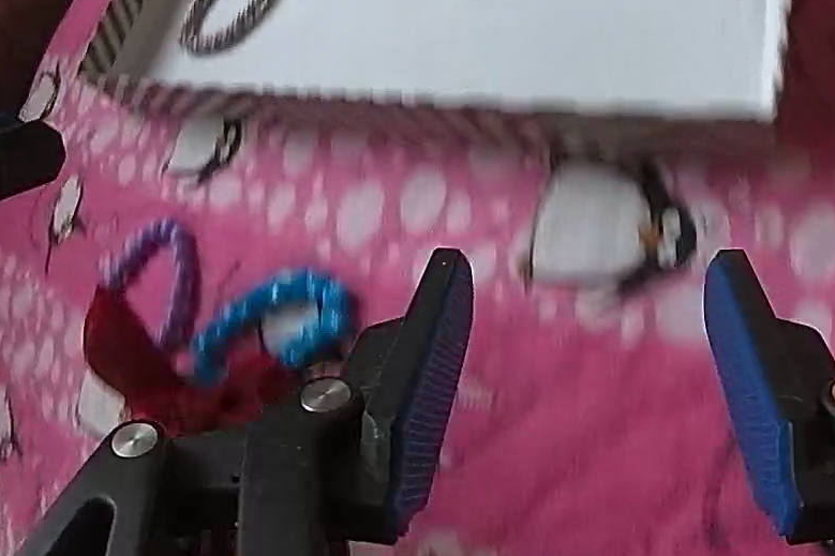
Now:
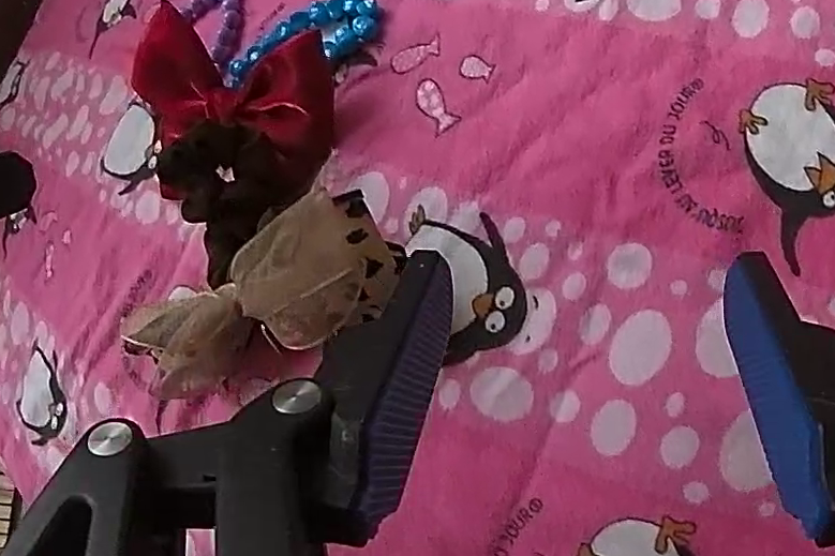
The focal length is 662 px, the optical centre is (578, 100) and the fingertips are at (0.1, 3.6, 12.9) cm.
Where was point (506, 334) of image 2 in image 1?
out of view
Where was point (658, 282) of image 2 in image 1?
out of view
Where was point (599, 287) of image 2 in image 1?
out of view
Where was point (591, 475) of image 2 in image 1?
out of view
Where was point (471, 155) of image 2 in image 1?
[482, 500]
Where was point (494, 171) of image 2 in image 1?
[511, 522]
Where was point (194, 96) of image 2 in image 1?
[156, 390]
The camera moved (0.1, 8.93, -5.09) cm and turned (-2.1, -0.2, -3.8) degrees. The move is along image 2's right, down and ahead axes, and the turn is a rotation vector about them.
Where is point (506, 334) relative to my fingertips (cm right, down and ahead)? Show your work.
Match in image 1: out of view, so can't triangulate
Estimated depth ≈ 18.8 cm
Right of the camera ≈ -2.1 cm
Down from the camera ≈ 7.0 cm
From the fingertips = (right, down, depth) - fingertips = (-2.1, 7.0, 18.8) - (0.1, 3.6, 12.9) = (-2.2, 3.4, 5.9) cm
Between the fingers? no
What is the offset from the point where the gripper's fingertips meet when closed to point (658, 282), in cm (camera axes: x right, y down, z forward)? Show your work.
Match in image 1: out of view, so can't triangulate
Estimated depth ≈ 18.5 cm
Right of the camera ≈ 2.3 cm
Down from the camera ≈ 5.3 cm
From the fingertips = (right, down, depth) - fingertips = (2.3, 5.3, 18.5) - (0.1, 3.6, 12.9) = (2.2, 1.7, 5.6) cm
Between the fingers? no
